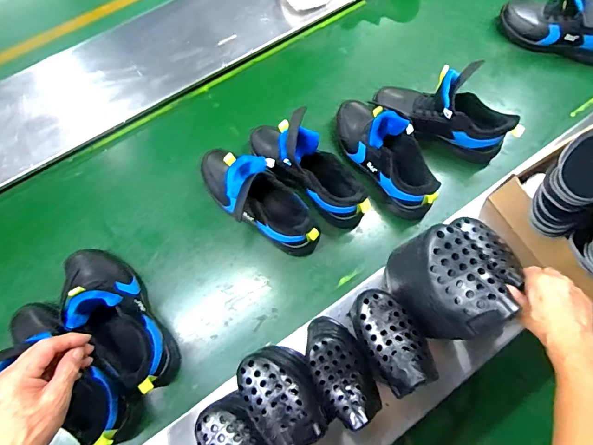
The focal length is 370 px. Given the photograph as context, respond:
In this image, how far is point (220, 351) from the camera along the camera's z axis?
70.1 centimetres

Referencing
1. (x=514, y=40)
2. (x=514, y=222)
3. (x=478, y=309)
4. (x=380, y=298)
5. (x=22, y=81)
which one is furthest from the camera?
(x=514, y=40)

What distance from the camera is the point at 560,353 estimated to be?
432 mm

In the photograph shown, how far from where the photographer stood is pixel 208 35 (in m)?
0.87

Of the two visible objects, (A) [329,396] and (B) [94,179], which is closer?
(A) [329,396]

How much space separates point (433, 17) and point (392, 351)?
0.87 meters

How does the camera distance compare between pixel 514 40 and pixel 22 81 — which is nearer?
pixel 22 81

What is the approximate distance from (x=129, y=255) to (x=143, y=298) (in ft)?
0.32

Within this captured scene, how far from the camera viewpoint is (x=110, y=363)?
60.1 centimetres

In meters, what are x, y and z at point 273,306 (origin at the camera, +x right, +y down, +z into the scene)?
(-0.046, 0.166, 0.728)

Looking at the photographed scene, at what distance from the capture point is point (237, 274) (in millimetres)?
744

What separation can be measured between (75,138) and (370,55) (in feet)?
2.33

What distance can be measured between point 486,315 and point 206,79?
2.395 ft

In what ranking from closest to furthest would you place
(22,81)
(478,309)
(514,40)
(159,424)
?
(478,309) < (159,424) < (22,81) < (514,40)

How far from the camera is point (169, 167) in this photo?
825 millimetres

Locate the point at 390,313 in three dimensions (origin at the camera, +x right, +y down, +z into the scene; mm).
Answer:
(137, 133, 542)

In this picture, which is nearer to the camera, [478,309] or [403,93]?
[478,309]

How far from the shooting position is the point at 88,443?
1.753 feet

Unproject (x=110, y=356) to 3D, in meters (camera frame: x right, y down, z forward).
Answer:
(-0.304, 0.220, 0.608)

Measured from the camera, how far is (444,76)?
70.6 cm

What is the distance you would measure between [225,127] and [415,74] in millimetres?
484

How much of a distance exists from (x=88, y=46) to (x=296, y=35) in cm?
48.8

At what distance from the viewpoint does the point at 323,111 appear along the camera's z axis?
2.807 ft
